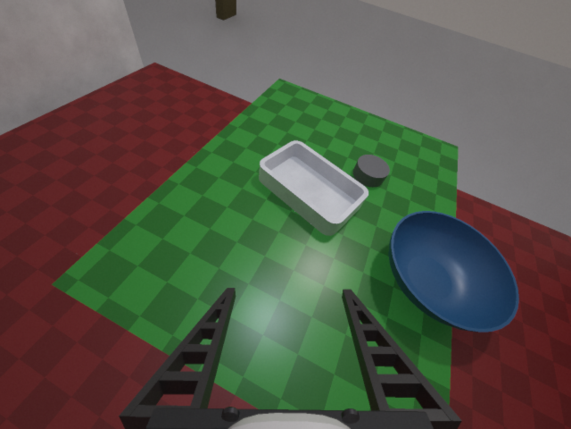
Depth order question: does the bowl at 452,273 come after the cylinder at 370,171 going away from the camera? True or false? false
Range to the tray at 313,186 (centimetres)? roughly 40.3 centimetres
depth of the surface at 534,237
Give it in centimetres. roughly 41.2 centimetres
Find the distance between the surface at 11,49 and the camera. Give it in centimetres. roughly 38.7 centimetres
